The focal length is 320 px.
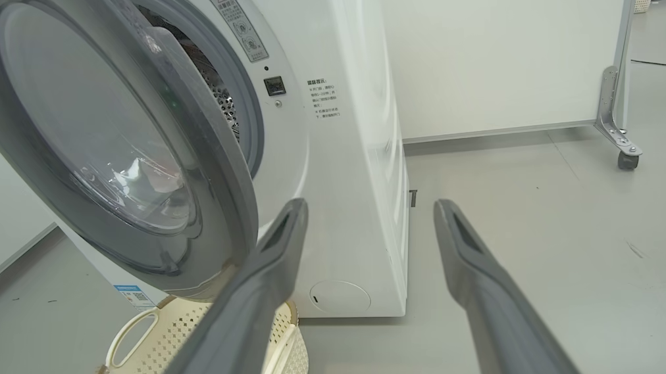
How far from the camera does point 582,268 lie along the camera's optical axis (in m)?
0.564

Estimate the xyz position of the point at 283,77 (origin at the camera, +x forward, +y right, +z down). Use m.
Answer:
(0.383, -0.056, -0.125)

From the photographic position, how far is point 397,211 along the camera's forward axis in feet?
1.942

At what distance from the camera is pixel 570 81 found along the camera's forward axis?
819mm

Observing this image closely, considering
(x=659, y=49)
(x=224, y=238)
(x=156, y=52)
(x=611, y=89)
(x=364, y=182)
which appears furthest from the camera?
(x=659, y=49)

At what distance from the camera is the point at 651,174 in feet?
2.366

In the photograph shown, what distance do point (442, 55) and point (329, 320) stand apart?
72.7 centimetres

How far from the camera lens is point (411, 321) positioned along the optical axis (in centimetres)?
57.3

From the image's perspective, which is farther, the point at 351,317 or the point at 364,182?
the point at 351,317

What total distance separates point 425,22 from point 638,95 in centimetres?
90.7

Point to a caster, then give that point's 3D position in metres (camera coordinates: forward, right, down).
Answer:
(625, 160), at (0.748, 0.738, -0.070)

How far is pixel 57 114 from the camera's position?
475 millimetres

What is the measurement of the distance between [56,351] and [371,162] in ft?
2.851

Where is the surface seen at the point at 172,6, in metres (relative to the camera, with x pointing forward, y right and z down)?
(0.365, -0.172, -0.195)

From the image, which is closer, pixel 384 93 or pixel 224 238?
pixel 224 238

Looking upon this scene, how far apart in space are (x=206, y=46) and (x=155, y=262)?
0.957ft

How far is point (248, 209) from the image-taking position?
0.301 m

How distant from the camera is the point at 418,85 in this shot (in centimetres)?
91.4
